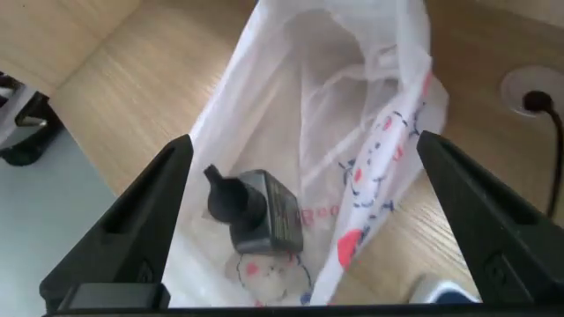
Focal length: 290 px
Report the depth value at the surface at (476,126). About 29.1 centimetres from the camera.
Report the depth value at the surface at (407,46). About 22.7 centimetres from the camera.
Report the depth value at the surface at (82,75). About 49.9 centimetres from the camera.
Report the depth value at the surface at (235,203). About 18.5 centimetres from the camera.
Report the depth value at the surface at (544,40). About 30.5 centimetres from the camera.
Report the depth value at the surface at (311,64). About 33.3 centimetres from the camera.
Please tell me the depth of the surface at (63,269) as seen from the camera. 6.5 centimetres from the camera.
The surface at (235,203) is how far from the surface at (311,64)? Just about 21.3 centimetres.
